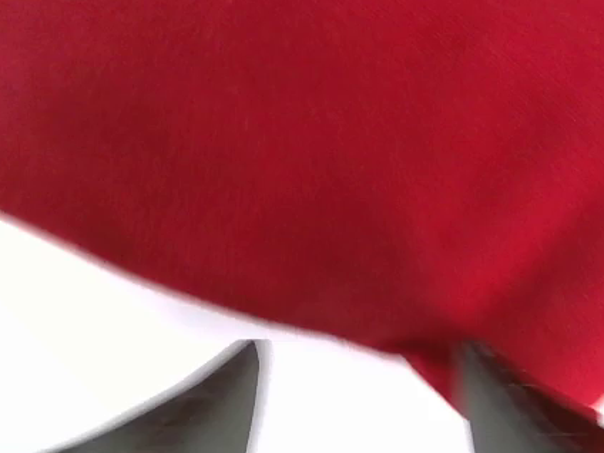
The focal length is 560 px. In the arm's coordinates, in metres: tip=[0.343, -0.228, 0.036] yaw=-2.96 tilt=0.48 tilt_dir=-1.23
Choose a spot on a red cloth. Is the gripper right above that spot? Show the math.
Red cloth: pixel (409, 148)
Where the gripper would land: (364, 320)
Gap right in the image ≈ 0.012 m
Gap up in the image ≈ 0.052 m
Image right, in the arm's axes = (cos(yaw), sin(yaw)) = (cos(-2.96), sin(-2.96)) = (-0.984, -0.181)
Image up, in the arm's axes = (-sin(yaw), cos(yaw)) = (0.181, -0.984)
Move = gap right × image right + gap up × image up = 0.012 × (-0.984, -0.181) + 0.052 × (0.181, -0.984) = (-0.002, -0.053) m
New position = tip + move = (0.343, -0.228) + (-0.002, -0.053) = (0.341, -0.281) m
Distance to move = √((-0.002)² + (-0.053)²) = 0.053 m
Lined up (within 0.02 m)? 0.053 ≥ 0.02, so no
